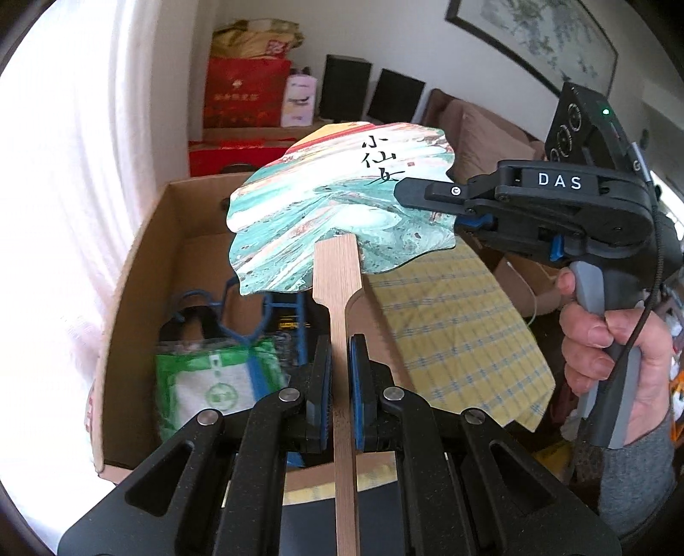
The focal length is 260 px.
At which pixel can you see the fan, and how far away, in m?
(342, 205), 0.175 m

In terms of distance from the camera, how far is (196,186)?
338 millimetres

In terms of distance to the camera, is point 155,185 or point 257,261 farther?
point 155,185

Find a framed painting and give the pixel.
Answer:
(538, 38)

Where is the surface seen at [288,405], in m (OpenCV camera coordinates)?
(-0.016, 0.040, 0.072)

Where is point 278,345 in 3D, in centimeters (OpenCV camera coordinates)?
(-6.8, 7.7, 27.6)

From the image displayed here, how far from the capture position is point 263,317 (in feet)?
1.032

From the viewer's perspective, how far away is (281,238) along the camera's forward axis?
17.7 centimetres

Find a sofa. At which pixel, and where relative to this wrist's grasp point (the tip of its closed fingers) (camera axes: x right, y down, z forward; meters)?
[483, 137], offset (0.610, -0.624, 0.759)

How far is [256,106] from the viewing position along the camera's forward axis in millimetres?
584

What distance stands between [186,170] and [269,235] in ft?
1.432

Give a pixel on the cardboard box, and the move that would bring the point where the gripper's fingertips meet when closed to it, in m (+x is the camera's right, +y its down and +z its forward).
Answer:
(141, 265), offset (-0.214, -0.045, 0.095)

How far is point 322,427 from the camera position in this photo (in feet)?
0.225

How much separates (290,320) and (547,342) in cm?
164.0

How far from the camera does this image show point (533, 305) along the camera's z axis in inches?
30.59

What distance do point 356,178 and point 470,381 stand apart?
296 mm

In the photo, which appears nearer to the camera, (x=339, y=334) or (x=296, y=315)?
(x=339, y=334)

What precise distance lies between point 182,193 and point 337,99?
633mm

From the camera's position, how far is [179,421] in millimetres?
182

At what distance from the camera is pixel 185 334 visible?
267 millimetres

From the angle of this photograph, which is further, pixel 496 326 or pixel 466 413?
pixel 496 326
